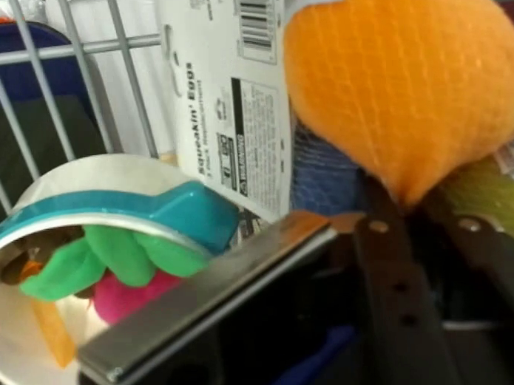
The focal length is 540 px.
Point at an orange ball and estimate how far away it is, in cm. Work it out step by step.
Position in the image: (407, 55)
Edges: (329, 3), (498, 146)
Size in pixels = √((498 - 329)² + (146 - 3)²) = 221 px
True size ≈ 6.0 cm
Depth = focal length · true size / size in pixels = 540 · 6.0 / 221 = 14.7 cm
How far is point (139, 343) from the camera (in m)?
0.089
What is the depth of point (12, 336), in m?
0.268
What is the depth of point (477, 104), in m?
0.139
